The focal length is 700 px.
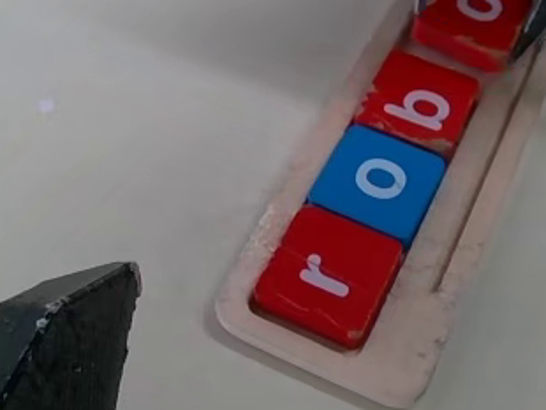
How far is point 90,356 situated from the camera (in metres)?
0.083

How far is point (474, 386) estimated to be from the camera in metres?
0.169

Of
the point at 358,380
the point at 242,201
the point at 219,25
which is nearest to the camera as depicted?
the point at 358,380

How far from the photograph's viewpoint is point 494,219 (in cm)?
19.4

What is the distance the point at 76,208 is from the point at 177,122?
41 millimetres

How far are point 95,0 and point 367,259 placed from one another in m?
0.140

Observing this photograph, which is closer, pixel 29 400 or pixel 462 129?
pixel 29 400

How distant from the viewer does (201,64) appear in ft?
0.759

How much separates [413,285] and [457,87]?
0.223 ft

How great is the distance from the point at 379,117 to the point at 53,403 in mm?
152

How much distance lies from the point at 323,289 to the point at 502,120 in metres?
0.083

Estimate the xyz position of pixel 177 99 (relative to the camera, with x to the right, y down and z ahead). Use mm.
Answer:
(-30, -33, 224)

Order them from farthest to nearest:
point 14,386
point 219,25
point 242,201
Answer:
1. point 219,25
2. point 242,201
3. point 14,386

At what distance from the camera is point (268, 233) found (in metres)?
0.194

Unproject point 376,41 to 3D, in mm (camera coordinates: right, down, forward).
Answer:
(34, -54, 232)

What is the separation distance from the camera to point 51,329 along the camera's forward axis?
7.4 cm

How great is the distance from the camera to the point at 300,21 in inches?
9.44

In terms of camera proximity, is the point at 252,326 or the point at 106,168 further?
the point at 106,168

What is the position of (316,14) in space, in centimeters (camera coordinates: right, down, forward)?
(1.5, -6.5, 24.1)

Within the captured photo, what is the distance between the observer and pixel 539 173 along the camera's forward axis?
203 millimetres

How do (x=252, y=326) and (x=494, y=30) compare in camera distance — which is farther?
(x=494, y=30)

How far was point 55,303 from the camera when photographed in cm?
7.6

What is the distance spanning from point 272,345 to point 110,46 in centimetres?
12.1
